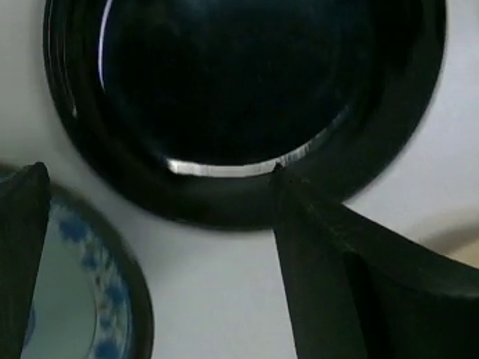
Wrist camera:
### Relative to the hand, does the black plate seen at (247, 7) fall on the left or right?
Right

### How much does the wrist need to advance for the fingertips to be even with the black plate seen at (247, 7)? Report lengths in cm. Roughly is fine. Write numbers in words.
Eight centimetres

